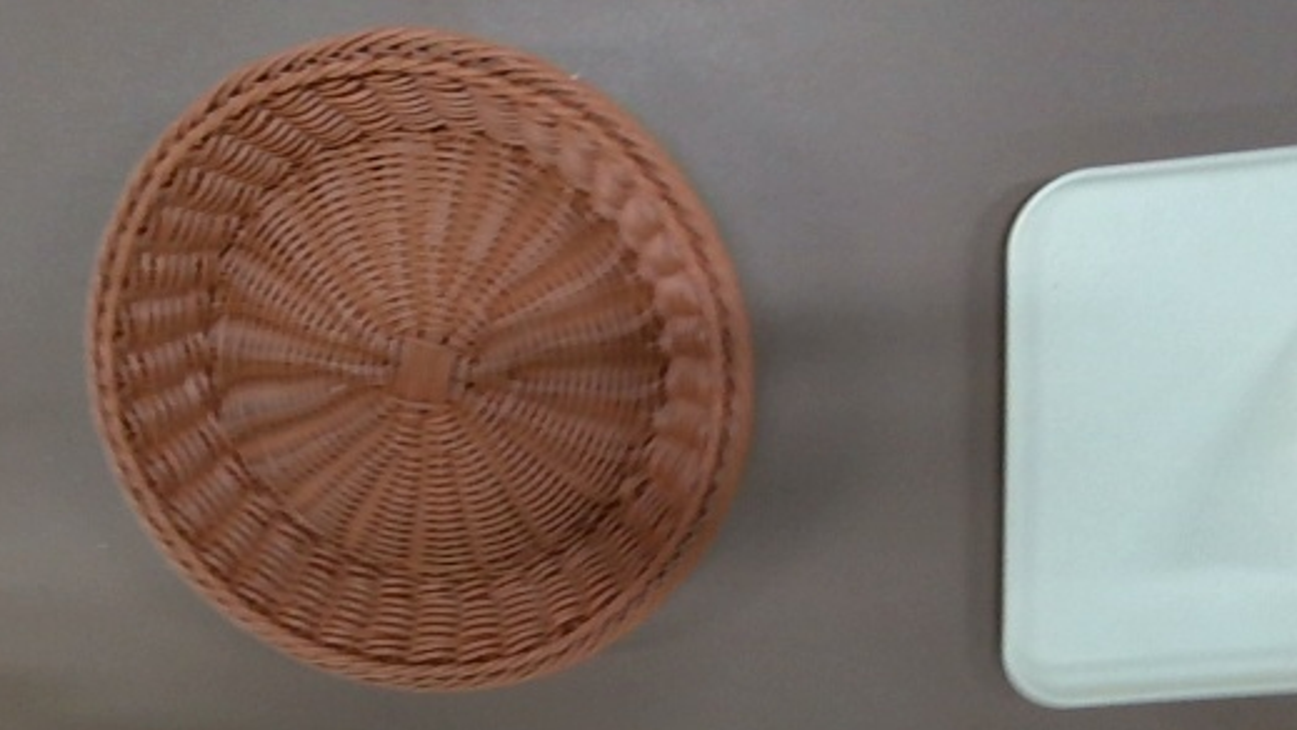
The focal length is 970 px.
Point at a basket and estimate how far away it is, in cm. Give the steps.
Position in the image: (418, 331)
Edge pixels: (180, 119), (659, 598)
Size in pixels = sqrt((659 - 180)**2 + (598 - 119)**2) = 677 px
Physical size ~ 28.7 cm
Depth = focal length * physical size / size in pixels = 970 * 28.7 / 677 = 41.1 cm
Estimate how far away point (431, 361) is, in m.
0.457
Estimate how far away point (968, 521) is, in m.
0.480
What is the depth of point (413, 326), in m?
0.453
